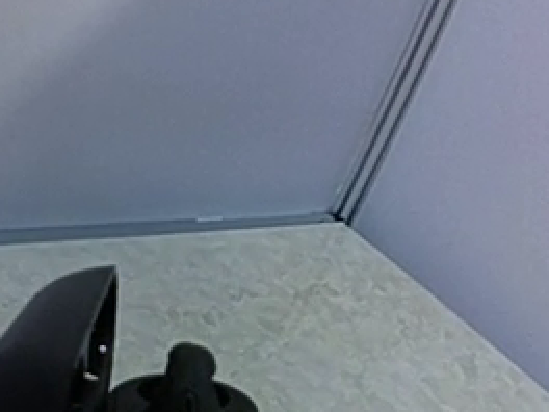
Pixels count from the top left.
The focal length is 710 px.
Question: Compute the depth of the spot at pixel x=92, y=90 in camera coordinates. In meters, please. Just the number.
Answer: 0.667

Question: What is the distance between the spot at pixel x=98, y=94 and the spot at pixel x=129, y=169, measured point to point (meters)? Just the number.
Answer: 0.111

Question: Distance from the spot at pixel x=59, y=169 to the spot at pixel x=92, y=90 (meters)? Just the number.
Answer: 0.089

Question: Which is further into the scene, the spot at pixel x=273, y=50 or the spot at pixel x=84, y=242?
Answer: spot at pixel x=273, y=50

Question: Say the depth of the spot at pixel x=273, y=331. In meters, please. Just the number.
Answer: 0.702

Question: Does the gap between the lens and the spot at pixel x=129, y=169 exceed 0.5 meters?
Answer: Yes

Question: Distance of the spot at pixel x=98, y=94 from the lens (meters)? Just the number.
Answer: 0.674

